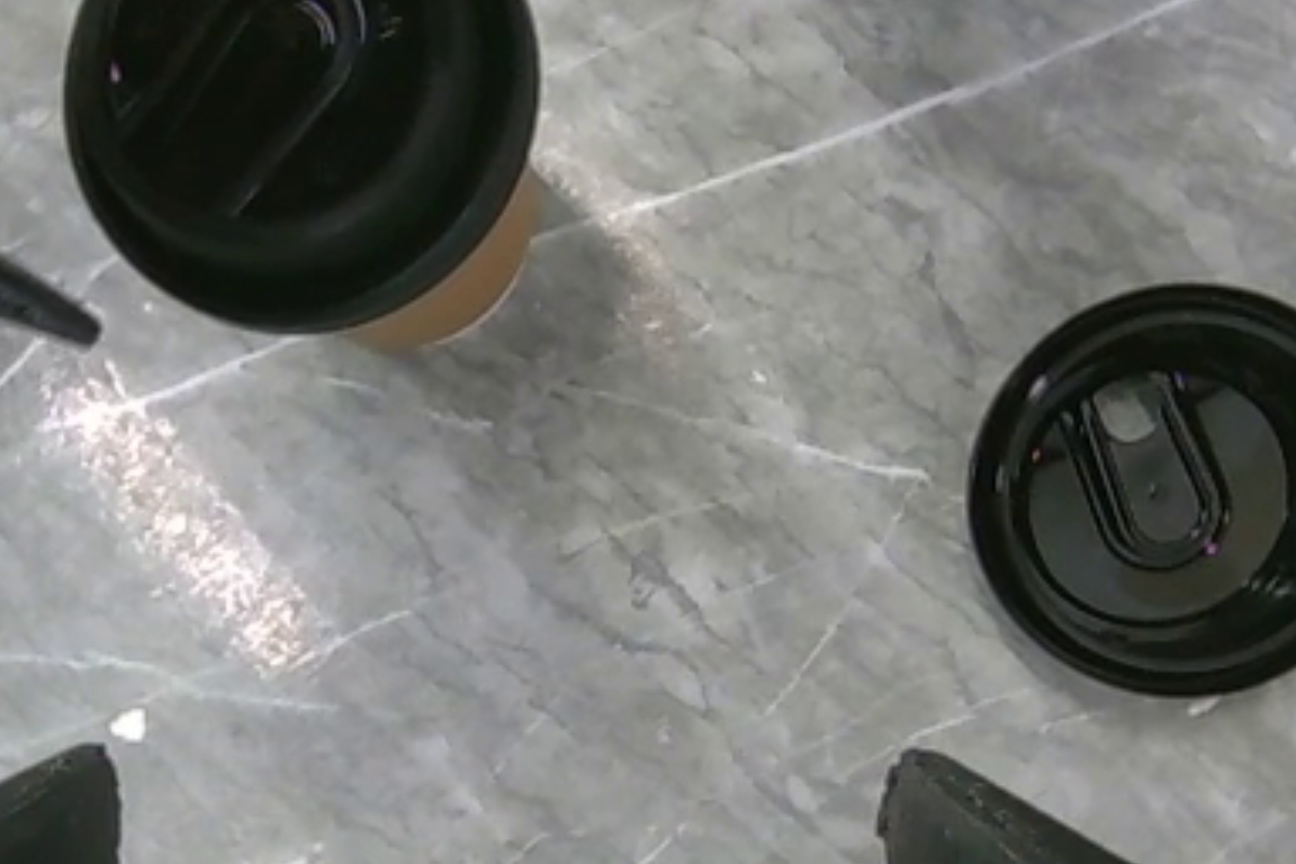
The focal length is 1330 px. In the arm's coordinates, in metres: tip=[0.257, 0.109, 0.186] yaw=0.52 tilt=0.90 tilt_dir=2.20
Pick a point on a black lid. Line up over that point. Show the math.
Black lid: at (1186, 464)
Going straight down, the gripper lands at: (633, 705)
Error right in the image ≈ 0.127 m
Error up in the image ≈ 0.056 m
Image right, in the arm's axes = (cos(yaw), sin(yaw)) = (cos(0.52), sin(0.52)) = (0.868, 0.497)
Image up, in the arm's axes = (-sin(yaw), cos(yaw)) = (-0.497, 0.868)
Move = error right × image right + error up × image up = 0.127 × (0.868, 0.497) + 0.056 × (-0.497, 0.868) = (0.082, 0.112) m
New position = tip + move = (0.257, 0.109) + (0.082, 0.112) = (0.339, 0.221) m
Distance to move = √(0.082² + 0.112²) = 0.139 m
Lined up already (within 0.02 m)? 0.139 ≥ 0.02, so no
